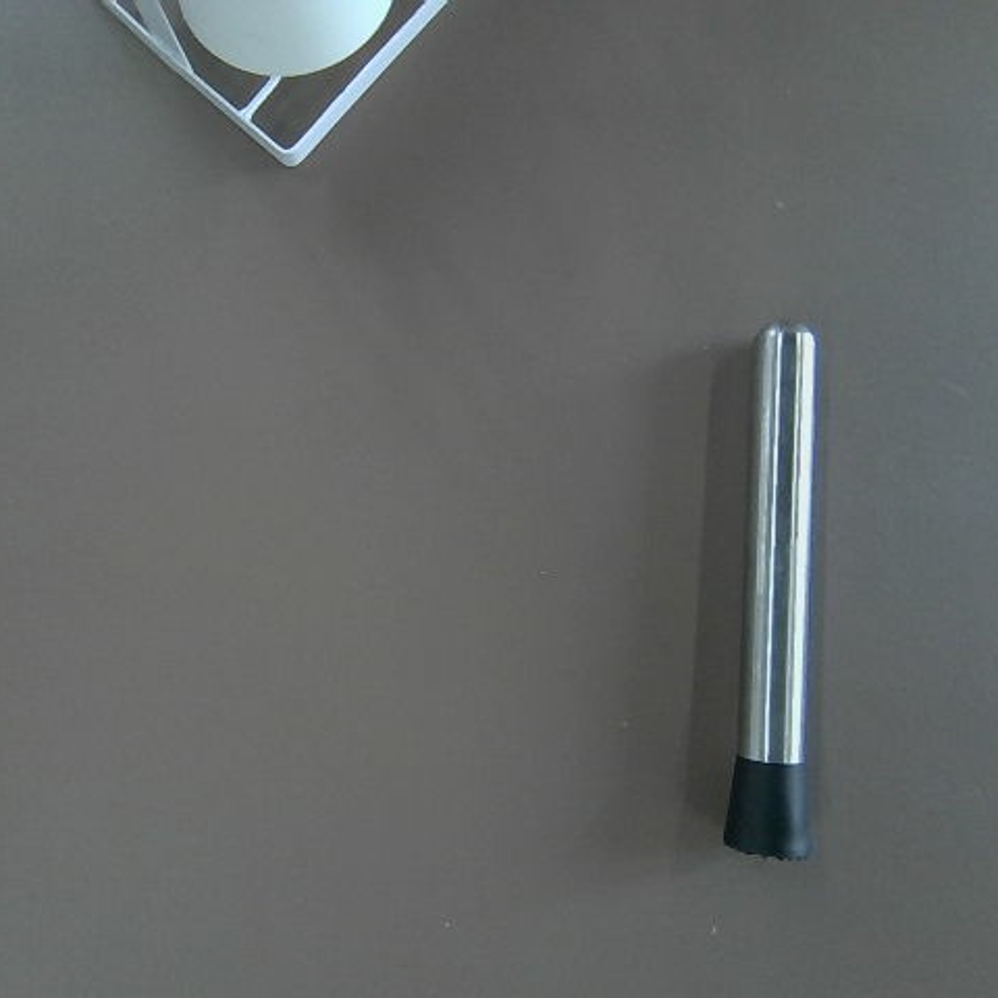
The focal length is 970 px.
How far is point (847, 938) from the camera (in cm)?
38.6
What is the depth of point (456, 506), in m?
0.396
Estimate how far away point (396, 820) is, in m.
0.390
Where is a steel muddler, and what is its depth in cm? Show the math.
Pixel: (776, 585)
Endpoints: (765, 857), (778, 327)
Size in pixels = √((778 - 765)² + (857 - 327)²) = 530 px
Real size ≈ 21.0 cm
Distance = focal length · real size / size in pixels = 970 · 21.0 / 530 = 38.4 cm
